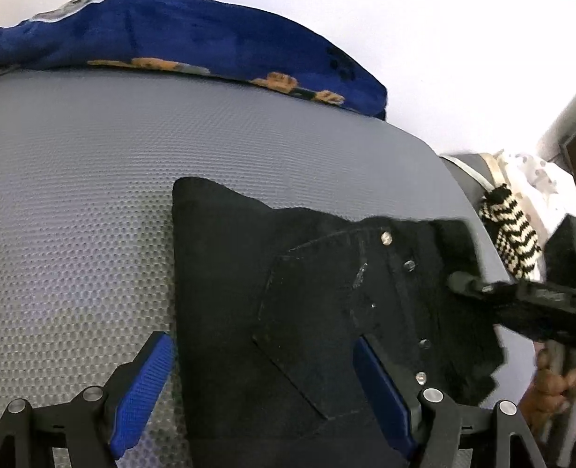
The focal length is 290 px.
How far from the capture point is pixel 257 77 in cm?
38.2

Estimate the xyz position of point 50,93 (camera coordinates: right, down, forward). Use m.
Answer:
(-0.280, -0.181, 0.230)

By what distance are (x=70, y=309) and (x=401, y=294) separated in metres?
0.234

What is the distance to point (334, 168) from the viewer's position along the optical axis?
35.6 cm

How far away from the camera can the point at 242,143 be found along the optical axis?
12.00 inches

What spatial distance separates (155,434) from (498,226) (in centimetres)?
87.4

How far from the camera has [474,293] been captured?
7.86 inches

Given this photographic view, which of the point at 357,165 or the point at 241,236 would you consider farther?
the point at 357,165

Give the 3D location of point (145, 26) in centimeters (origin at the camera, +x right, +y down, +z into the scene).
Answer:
(-16.9, -26.9, 26.2)

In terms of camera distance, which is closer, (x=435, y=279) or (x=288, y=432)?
(x=288, y=432)

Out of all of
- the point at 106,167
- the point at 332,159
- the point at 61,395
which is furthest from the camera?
the point at 332,159

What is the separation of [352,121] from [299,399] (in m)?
0.473

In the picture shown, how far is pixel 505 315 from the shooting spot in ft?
0.673

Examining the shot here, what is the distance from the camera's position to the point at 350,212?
12.37 inches

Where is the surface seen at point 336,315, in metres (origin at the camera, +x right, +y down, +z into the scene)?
(0.032, 0.052, 0.179)

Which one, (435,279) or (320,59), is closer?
(435,279)

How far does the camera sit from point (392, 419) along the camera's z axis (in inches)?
2.64

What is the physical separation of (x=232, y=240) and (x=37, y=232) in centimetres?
14.7

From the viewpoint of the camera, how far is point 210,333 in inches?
5.78

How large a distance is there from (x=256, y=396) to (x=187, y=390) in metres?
0.038

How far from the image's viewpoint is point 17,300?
120mm

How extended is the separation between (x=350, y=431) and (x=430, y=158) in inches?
24.19

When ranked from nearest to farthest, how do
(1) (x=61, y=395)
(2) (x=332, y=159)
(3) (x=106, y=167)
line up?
(1) (x=61, y=395) < (3) (x=106, y=167) < (2) (x=332, y=159)
